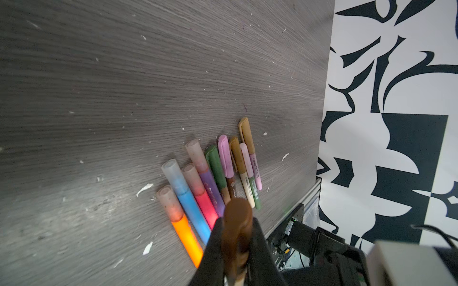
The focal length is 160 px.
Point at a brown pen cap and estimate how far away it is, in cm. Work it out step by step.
Location: (242, 223)
Endpoints: (221, 237), (250, 240)
Span in pixels = sqrt((250 - 221)**2 + (240 - 237)**2) = 29 px
True span ~ 1.2 cm
Depth = focal length * true span / span in pixels = 160 * 1.2 / 29 = 6.6 cm
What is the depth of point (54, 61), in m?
0.10
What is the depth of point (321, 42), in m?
0.48
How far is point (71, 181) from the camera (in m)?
0.12
